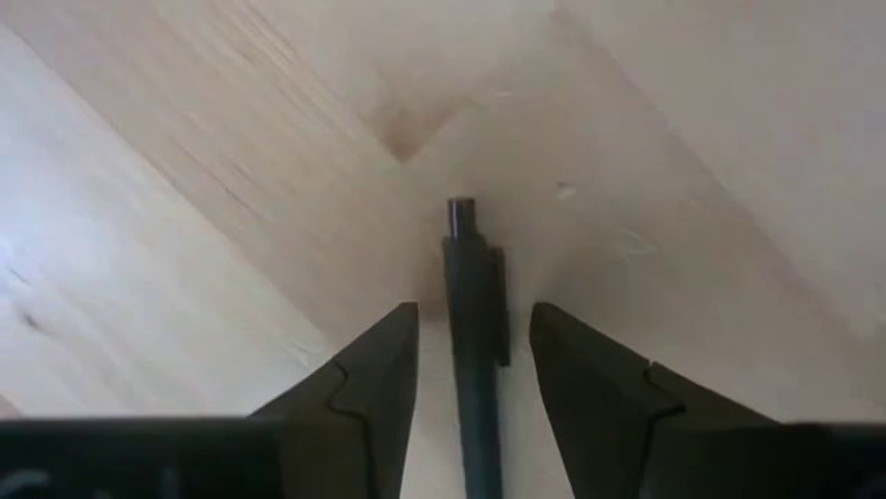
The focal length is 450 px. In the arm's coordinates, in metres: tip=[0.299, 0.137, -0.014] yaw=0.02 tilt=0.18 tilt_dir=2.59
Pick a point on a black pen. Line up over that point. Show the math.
Black pen: at (471, 333)
Going straight down, the gripper lands at: (485, 323)
Error right in the picture ≈ -0.003 m
Error up in the picture ≈ 0.000 m
Picture right, in the arm's axes = (cos(yaw), sin(yaw)) = (cos(0.02), sin(0.02)) = (1.000, 0.020)
Picture up, in the arm's axes = (-sin(yaw), cos(yaw)) = (-0.020, 1.000)
Move = error right · picture right + error up · picture up = -0.003 · (1.000, 0.020) + 0.000 · (-0.020, 1.000) = (-0.003, 0.000) m
Goal = tip + move = (0.299, 0.137) + (-0.003, 0.000) = (0.296, 0.137) m
Length of the move = √((-0.003)² + 0.000²) = 0.003 m
Lined up already (within 0.02 m)? 0.003 < 0.02, so yes
